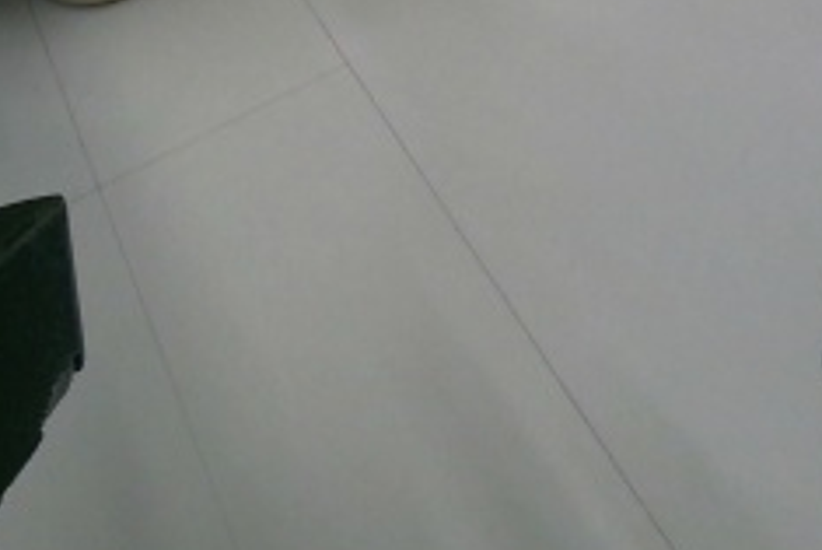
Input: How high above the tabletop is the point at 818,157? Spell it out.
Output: Zero centimetres
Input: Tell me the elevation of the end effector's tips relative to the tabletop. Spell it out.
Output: Ten centimetres
